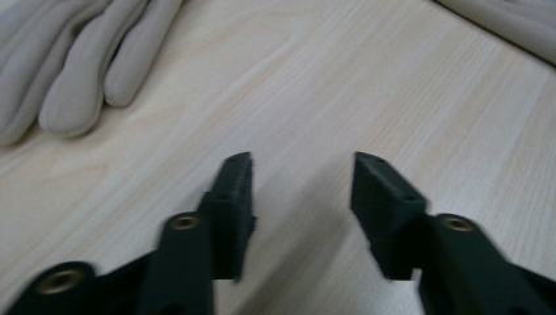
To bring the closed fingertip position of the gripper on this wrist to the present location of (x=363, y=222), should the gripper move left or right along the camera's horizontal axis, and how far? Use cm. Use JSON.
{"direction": "right", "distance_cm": 1.7}

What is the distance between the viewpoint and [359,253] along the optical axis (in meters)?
0.11

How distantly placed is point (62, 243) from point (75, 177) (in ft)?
0.09

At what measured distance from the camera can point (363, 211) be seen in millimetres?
89

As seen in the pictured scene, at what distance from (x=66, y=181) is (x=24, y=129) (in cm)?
2.9

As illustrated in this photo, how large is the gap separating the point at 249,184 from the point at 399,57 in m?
0.12

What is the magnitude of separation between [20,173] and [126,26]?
3.16 inches

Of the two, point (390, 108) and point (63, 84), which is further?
point (390, 108)

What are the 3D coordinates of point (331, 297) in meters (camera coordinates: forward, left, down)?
(0.104, -0.019, 0.051)

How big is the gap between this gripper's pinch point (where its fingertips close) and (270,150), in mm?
23

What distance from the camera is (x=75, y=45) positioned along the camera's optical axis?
131mm

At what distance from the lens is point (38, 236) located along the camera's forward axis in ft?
0.35

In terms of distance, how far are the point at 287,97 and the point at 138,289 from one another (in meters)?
0.11

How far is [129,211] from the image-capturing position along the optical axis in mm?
114

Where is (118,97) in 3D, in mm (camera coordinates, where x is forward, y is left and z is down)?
(128, 72, -27)

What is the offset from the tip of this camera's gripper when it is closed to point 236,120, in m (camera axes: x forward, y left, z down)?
(0.022, 0.029, -0.025)

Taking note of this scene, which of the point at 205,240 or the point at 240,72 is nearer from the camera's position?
the point at 205,240

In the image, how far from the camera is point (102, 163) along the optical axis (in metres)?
0.12

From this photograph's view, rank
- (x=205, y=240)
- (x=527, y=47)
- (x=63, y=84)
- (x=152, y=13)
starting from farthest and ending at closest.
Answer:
(x=527, y=47), (x=152, y=13), (x=63, y=84), (x=205, y=240)

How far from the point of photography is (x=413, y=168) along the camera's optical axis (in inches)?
5.09

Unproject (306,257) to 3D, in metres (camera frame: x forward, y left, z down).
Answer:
(0.110, -0.011, 0.039)

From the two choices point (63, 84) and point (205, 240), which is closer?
point (205, 240)

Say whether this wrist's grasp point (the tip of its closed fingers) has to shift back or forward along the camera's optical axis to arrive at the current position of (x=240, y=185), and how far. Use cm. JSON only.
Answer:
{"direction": "back", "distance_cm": 3.5}

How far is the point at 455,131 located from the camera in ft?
0.46

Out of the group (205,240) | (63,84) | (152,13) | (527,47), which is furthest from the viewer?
(527,47)

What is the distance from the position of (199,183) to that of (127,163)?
0.03 m

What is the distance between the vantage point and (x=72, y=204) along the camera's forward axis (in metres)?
0.11
